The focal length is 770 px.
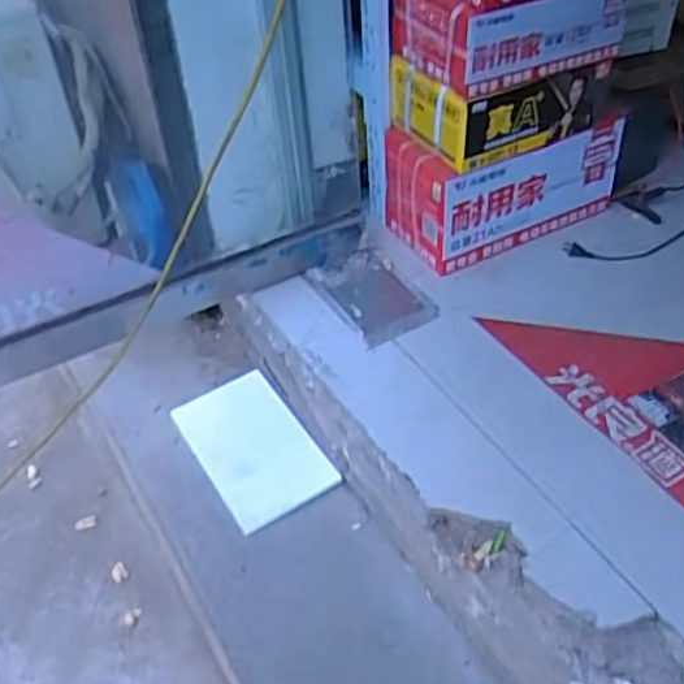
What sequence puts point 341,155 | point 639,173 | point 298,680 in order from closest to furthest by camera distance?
point 298,680, point 341,155, point 639,173

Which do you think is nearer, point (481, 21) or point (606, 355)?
point (481, 21)

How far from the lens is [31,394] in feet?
5.246

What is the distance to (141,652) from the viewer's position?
3.930 ft

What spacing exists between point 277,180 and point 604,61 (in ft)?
1.917

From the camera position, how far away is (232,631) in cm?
109.7

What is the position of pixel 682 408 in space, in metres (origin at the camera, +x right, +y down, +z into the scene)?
(0.489, 0.096, 1.083)

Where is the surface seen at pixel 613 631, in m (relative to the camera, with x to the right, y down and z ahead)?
(0.314, 0.335, 0.879)

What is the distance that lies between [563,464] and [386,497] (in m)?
0.254

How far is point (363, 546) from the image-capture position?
1156 mm

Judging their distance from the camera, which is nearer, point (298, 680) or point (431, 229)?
point (298, 680)

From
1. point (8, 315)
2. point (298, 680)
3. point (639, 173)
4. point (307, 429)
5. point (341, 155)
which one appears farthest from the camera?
point (639, 173)

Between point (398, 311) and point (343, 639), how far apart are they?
0.516 m

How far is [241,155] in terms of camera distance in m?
1.345

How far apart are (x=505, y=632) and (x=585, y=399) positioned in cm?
35.8

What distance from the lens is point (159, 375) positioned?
148.7 centimetres

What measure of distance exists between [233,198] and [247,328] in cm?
22.9

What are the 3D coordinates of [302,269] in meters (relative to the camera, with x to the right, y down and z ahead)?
(-0.068, -0.126, 1.353)

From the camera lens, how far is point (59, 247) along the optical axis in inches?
44.59

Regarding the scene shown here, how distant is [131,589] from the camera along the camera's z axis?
1.273 meters

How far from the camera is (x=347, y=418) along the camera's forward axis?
1.150 metres

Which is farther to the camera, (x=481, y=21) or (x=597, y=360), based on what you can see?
(x=597, y=360)

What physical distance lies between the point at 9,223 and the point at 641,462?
3.009ft
